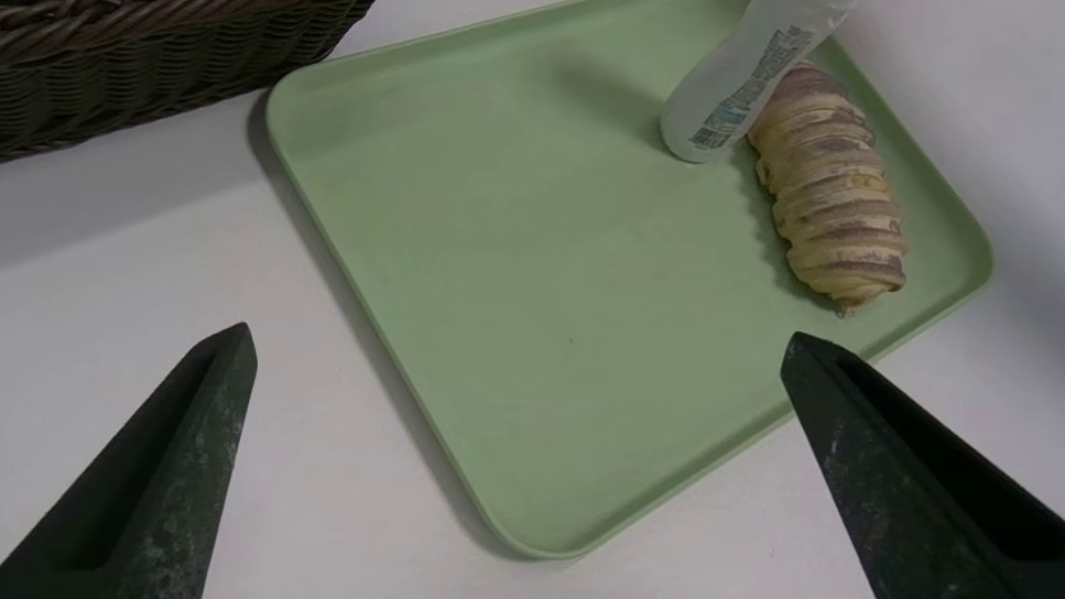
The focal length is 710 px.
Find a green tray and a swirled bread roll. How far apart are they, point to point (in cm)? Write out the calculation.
Green tray: pixel (536, 304), depth ≈ 34.9 cm
Swirled bread roll: pixel (827, 186), depth ≈ 37.6 cm
Difference in the image plane ≈ 17.1 cm
Depth difference = 37.6 - 34.9 = 2.7 cm
Straight-line distance = √(difference in the image plane² + depth difference²) = √(17.1² + 2.7²) = 17.3 cm
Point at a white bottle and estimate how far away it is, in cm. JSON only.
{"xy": [743, 73], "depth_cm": 34.9}
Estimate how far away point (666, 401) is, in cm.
34.8
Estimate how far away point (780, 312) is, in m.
0.387
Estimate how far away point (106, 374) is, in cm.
29.0
